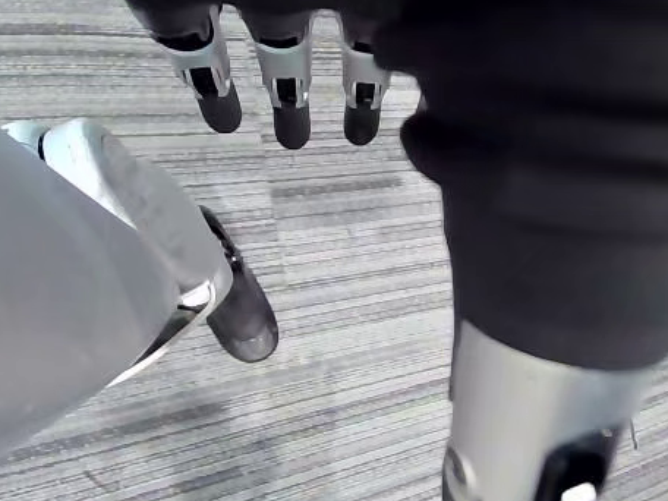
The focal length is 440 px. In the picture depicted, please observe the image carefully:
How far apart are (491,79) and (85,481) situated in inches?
20.48

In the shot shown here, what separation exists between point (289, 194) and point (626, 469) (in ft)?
2.01

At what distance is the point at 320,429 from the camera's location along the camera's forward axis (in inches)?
19.96

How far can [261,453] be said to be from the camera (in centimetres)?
48.3

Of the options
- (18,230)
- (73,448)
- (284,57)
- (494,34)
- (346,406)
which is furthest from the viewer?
(346,406)

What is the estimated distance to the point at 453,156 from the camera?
55 millimetres

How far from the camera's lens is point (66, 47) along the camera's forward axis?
0.47 m

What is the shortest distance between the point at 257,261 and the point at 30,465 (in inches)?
11.43

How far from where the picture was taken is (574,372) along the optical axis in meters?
0.05

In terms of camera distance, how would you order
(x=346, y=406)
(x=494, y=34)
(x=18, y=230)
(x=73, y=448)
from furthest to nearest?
(x=346, y=406), (x=73, y=448), (x=18, y=230), (x=494, y=34)

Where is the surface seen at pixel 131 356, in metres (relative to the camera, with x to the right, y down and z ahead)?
(-0.071, 0.037, 0.154)

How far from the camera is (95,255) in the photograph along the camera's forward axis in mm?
130

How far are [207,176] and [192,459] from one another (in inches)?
12.01

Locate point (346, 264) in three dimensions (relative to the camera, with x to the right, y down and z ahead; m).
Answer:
(0.015, 0.017, 0.542)

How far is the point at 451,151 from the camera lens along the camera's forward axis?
0.182 ft

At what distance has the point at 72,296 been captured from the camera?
0.12 m

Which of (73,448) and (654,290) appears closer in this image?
(654,290)

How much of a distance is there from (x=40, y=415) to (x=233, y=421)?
0.40 m

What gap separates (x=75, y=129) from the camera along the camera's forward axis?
198 mm

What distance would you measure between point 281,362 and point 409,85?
1.343ft

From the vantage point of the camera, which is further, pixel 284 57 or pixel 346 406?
pixel 346 406

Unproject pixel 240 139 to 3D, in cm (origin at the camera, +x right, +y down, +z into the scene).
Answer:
(-11.2, -13.3, 51.9)

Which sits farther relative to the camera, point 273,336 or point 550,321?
point 273,336
